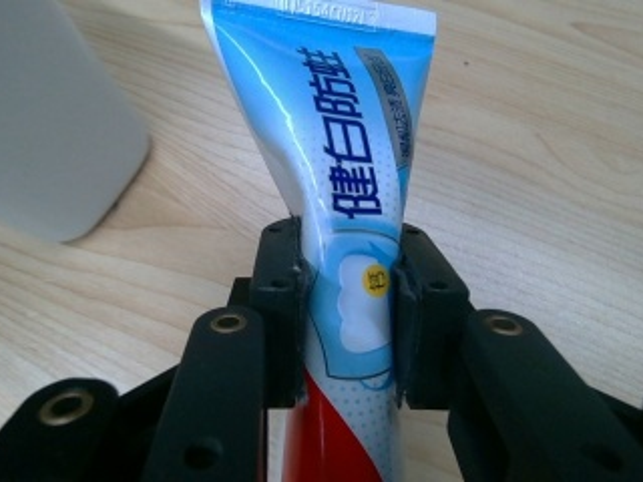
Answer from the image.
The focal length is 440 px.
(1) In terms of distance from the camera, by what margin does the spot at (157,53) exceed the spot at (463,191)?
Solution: ~3.9 centimeters
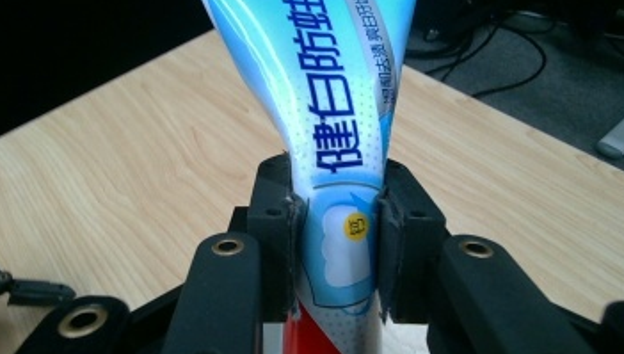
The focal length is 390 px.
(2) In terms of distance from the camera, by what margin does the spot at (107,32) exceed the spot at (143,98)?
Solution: ~19.6 centimeters
